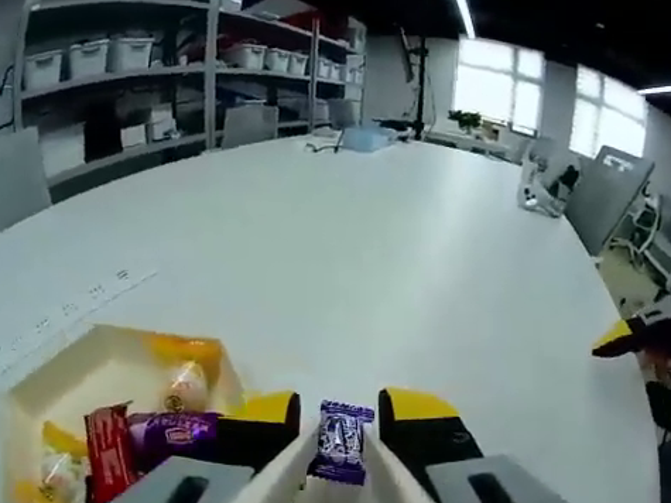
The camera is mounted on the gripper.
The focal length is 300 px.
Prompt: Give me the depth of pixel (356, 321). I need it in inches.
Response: 10.3 inches

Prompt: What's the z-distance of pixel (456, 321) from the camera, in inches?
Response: 10.4 inches

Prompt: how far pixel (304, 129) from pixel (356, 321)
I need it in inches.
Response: 135.4 inches

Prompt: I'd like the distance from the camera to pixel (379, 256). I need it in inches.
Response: 14.5 inches

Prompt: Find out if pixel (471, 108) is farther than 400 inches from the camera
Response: no

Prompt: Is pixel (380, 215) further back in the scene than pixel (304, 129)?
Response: no

